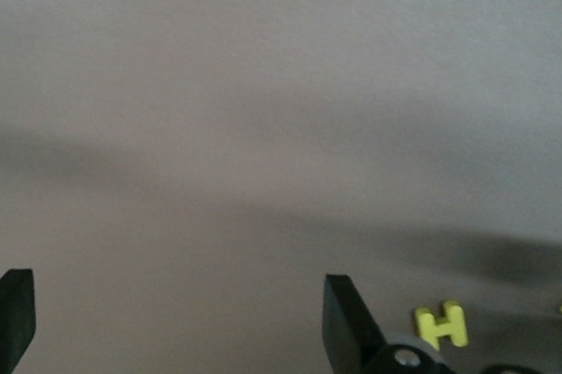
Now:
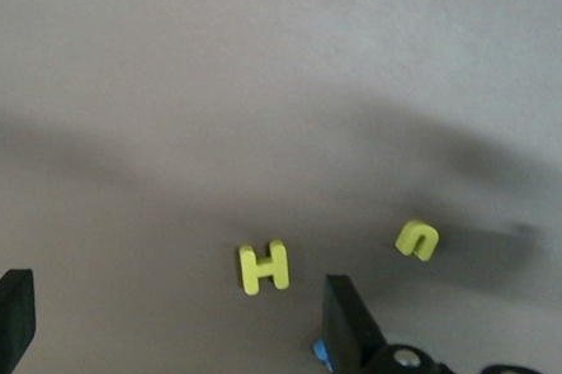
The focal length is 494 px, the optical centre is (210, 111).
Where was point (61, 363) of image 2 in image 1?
out of view
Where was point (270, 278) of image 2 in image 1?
[446, 336]
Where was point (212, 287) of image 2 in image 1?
hidden
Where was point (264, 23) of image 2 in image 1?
[427, 107]
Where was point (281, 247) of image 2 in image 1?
[456, 308]
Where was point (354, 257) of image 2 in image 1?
[527, 312]
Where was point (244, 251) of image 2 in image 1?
[422, 314]
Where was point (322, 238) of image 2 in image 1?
[494, 296]
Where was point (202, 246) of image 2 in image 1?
[381, 311]
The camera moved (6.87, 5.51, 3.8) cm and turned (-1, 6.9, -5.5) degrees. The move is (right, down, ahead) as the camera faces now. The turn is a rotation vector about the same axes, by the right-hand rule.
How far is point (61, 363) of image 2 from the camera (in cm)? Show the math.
In image 1: out of view, so can't triangulate
Estimated depth: about 32.1 cm
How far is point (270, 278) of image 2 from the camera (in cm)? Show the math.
In image 1: (446, 336)
Lens distortion: small
Without the rotation = (446, 336) rotated by (1, -6.9, 5.5) degrees = (355, 333)
Parallax in x = 355 - 270 = 85 px
Pixels from centre = 355 - 210 = 145 px
Depth = (focal length * move right - pixels from centre * move ahead) / parallax = (494 * 6.87 - 145 * 3.8) / 85 = (3393.78 - 551) / 85 = 2842.78 / 85 = 33.4 cm
